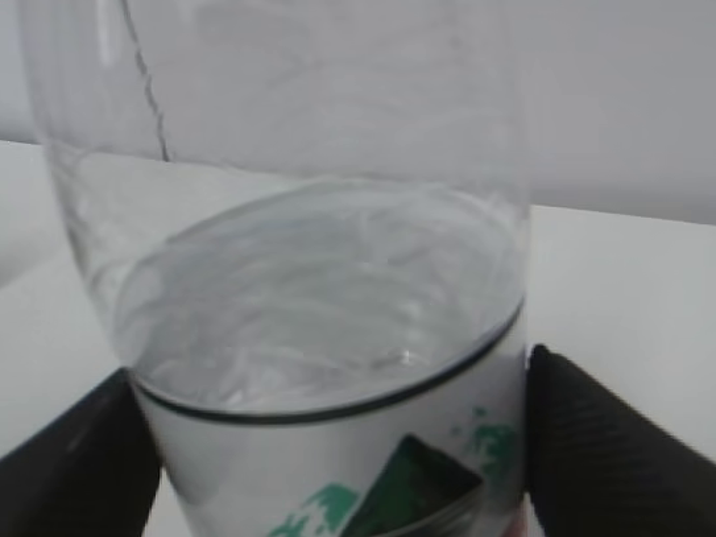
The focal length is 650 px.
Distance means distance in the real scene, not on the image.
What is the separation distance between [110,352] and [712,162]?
0.30 meters

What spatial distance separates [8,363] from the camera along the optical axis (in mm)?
308

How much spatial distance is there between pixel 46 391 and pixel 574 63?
29.3cm

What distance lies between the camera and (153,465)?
11.3cm

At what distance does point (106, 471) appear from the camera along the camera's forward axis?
95mm

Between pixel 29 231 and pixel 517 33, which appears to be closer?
pixel 517 33

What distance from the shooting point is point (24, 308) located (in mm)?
352

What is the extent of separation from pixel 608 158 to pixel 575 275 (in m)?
0.08

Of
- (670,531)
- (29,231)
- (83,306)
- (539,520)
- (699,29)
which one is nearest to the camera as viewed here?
(670,531)

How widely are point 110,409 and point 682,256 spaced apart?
11.09 inches

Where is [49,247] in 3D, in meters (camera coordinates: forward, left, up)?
(0.414, 0.197, 0.014)

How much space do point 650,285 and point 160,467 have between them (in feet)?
0.79

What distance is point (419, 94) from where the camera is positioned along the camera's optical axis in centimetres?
36.1

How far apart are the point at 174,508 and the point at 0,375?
13.6cm

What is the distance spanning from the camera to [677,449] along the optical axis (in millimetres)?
86

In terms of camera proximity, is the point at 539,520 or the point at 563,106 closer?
the point at 539,520

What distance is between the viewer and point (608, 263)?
31.0cm

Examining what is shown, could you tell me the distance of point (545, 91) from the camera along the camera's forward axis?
339 millimetres

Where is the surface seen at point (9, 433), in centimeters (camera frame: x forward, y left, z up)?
(26.5, 14.2, -6.7)

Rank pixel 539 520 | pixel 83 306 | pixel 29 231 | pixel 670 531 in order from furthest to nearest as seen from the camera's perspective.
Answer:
pixel 29 231
pixel 83 306
pixel 539 520
pixel 670 531

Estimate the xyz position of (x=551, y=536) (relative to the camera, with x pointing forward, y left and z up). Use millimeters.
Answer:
(109, -32, -44)

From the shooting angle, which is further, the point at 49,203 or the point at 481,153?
the point at 49,203

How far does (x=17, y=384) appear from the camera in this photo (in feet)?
0.96
